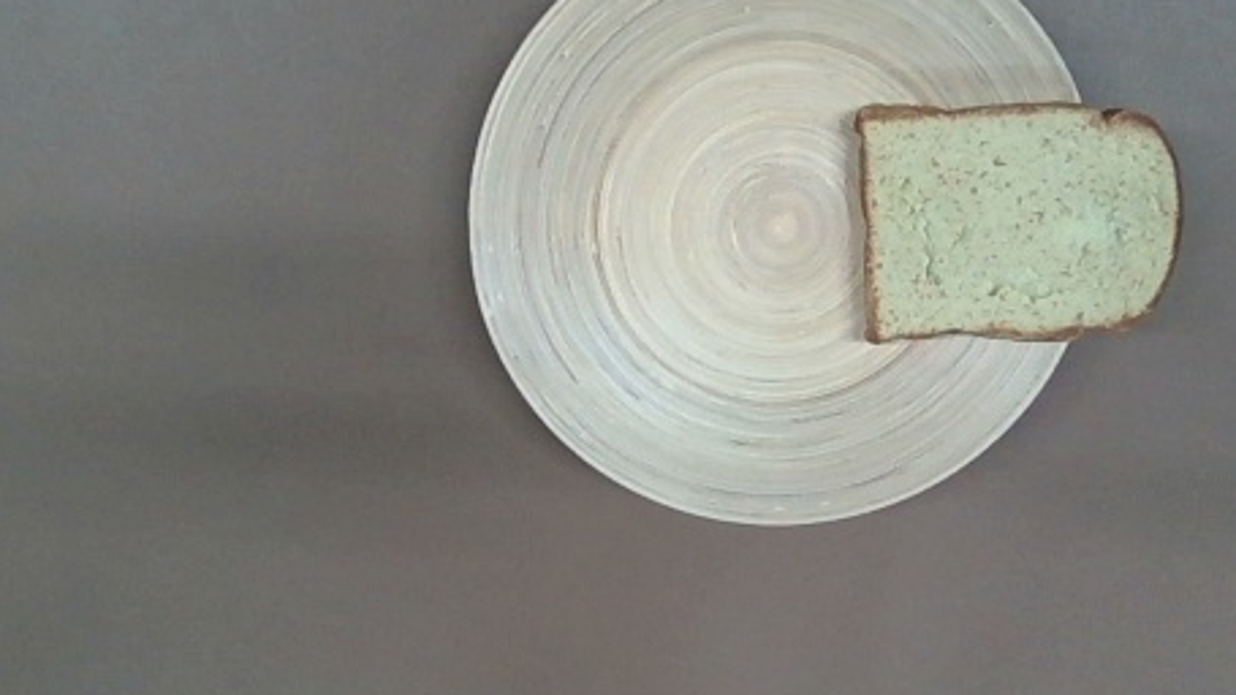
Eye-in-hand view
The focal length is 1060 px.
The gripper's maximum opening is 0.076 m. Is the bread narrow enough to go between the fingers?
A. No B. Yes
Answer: A.
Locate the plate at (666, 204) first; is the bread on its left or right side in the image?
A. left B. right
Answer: B.
